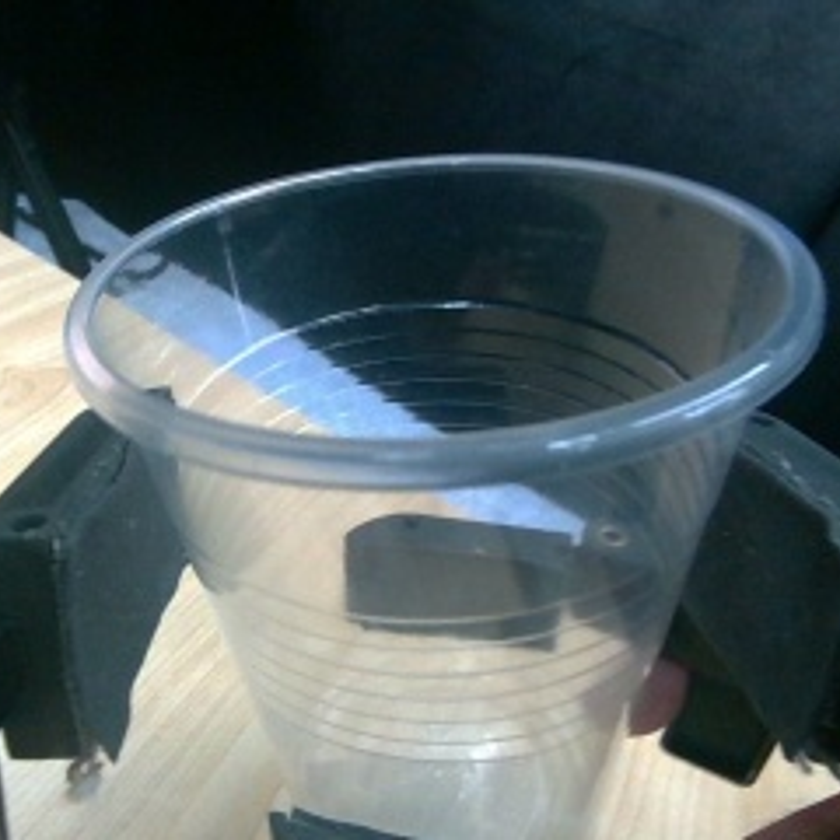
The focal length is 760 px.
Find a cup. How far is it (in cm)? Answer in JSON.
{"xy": [428, 358], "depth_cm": 13.7}
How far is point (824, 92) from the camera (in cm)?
78.9
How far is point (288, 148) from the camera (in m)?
1.19
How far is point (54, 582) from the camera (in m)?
0.07
